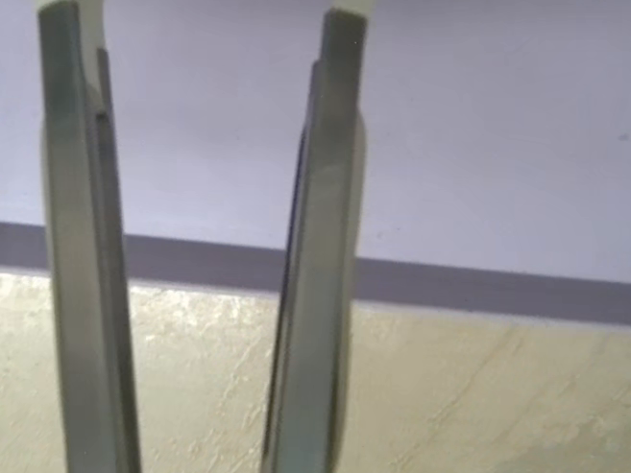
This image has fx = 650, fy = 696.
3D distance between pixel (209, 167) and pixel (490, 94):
3.3in
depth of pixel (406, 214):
8.1in
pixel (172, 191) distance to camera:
7.5in
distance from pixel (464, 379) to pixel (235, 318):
3.1in
